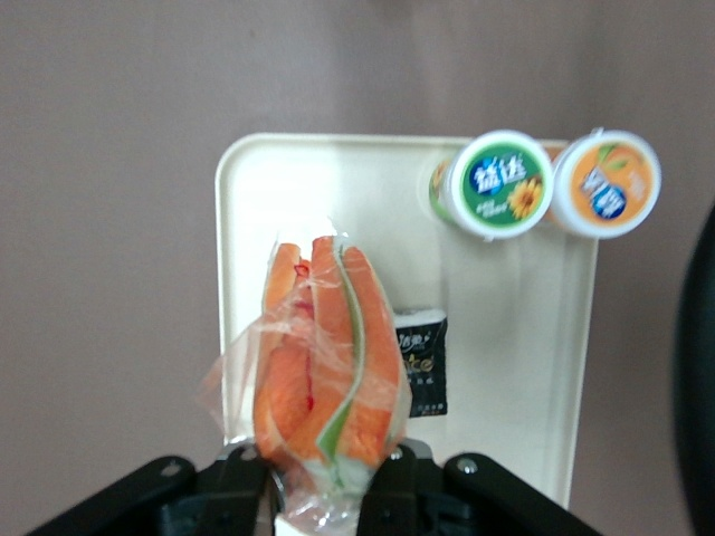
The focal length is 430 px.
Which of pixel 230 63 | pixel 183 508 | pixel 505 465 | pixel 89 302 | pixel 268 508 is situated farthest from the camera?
pixel 505 465

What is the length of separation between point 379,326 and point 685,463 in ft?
0.374

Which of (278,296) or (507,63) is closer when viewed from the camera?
(278,296)

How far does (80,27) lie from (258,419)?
304 millimetres

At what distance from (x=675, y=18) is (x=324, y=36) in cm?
23.6

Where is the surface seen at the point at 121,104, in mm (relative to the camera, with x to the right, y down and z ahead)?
(-165, -113, 292)

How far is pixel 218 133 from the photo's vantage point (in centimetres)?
29.6

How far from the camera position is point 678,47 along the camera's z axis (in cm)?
29.0

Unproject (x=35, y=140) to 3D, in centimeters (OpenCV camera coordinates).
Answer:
(-22.7, -8.9, 29.6)

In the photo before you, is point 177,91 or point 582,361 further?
point 582,361

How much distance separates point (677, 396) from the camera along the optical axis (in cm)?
15.6

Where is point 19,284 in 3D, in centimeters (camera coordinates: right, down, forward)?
(-25.0, 1.1, 31.1)

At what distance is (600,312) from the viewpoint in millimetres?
319

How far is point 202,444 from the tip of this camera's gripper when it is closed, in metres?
0.226

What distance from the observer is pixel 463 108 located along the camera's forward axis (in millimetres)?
295

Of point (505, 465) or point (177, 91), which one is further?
point (505, 465)

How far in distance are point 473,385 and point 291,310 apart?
0.700 feet

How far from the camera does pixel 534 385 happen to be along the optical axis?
1.068 ft

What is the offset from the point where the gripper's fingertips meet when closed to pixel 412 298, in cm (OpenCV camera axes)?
(4.6, -3.1, 15.8)

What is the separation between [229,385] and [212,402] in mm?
182

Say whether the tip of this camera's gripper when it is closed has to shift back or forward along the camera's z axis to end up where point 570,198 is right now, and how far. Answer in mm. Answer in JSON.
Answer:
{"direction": "forward", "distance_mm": 66}

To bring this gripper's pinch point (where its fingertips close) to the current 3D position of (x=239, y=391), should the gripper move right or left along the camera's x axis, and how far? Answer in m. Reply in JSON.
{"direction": "left", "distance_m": 0.032}

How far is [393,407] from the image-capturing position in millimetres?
128

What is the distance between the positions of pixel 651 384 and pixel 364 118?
0.296 meters

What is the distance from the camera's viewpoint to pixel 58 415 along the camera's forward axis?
0.327 metres

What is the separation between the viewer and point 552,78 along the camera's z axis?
0.959 ft

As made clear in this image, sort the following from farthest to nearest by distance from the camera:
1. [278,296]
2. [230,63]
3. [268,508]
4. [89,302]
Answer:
[89,302] → [230,63] → [278,296] → [268,508]
